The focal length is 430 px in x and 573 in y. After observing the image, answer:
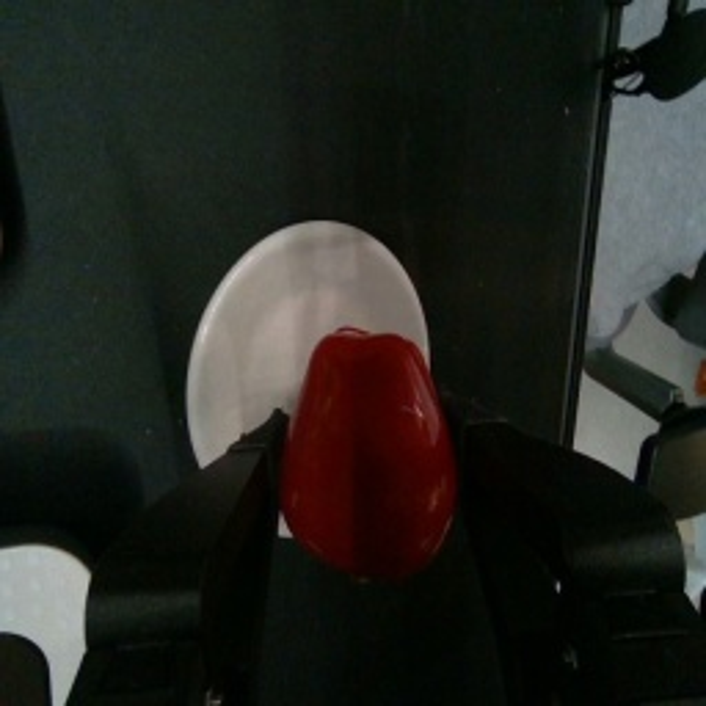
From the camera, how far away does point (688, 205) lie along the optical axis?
0.51 meters

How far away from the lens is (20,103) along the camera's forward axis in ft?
0.45

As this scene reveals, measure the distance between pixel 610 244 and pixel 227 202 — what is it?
439 mm

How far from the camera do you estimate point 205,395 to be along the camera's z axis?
0.529ft

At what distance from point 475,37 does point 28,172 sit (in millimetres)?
179

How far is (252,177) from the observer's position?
0.17 metres

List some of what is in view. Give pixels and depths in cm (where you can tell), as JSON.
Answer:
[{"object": "red apple", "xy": [373, 475]}, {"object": "small plate", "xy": [299, 329], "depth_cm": 17.8}]

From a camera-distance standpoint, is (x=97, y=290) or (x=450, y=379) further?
(x=450, y=379)

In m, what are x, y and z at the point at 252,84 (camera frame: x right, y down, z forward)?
(-0.038, -0.076, 0.160)

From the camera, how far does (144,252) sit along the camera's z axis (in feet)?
0.52

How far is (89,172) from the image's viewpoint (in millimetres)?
147

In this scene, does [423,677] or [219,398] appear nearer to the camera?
[219,398]

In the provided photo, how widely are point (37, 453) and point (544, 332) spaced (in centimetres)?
25.0

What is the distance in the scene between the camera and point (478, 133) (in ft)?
0.66

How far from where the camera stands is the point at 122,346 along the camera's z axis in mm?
164

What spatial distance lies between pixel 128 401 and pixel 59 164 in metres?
0.07

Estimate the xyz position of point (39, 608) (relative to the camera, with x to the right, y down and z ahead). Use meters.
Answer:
(-0.108, 0.065, 0.147)
